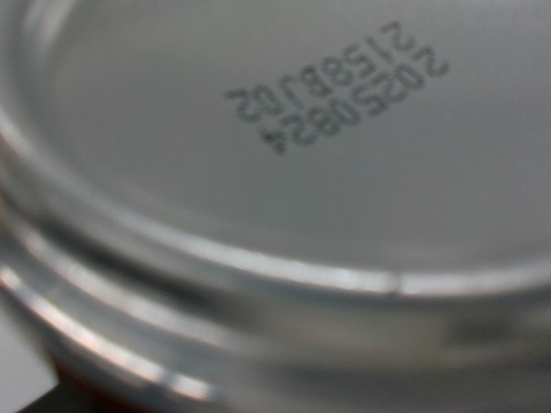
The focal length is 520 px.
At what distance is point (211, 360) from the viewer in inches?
6.93

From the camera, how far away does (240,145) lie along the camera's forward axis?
243mm

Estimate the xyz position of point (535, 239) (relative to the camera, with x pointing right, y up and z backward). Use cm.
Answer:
(10.7, -1.3, -21.5)

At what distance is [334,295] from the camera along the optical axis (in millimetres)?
193

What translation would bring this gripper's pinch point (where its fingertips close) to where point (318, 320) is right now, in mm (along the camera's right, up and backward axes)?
(9, -8, -67)

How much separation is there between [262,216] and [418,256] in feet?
0.214

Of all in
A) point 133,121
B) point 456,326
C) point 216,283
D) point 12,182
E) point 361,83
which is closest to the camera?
point 456,326

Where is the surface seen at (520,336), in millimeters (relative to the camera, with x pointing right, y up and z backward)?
(90, -48, -193)

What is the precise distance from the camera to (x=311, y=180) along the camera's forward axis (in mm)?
232

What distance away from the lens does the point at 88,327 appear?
0.187m

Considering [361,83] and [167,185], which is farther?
[361,83]

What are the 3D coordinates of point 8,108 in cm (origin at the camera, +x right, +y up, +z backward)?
(-12.2, 4.5, -23.8)

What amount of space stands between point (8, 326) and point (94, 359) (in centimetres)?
10.4

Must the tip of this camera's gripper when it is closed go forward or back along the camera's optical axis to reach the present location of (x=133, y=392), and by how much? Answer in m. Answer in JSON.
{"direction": "back", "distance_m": 0.020}

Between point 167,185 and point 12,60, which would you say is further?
point 12,60

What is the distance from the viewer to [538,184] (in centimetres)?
23.3

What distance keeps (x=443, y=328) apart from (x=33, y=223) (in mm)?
169

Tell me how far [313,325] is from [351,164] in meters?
0.084

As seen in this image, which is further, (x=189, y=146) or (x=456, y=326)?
(x=189, y=146)

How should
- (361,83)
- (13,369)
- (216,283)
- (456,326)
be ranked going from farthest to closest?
(361,83), (216,283), (13,369), (456,326)

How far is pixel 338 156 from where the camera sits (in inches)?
9.51

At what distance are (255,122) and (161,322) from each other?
0.112 meters

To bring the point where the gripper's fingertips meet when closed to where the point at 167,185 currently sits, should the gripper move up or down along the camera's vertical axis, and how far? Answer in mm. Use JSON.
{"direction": "up", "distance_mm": 42}

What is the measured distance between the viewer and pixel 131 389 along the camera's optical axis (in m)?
0.097

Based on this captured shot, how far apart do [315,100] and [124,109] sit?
95 millimetres

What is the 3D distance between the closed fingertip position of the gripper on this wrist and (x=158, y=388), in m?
0.069

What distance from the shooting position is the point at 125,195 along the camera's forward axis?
21.9cm
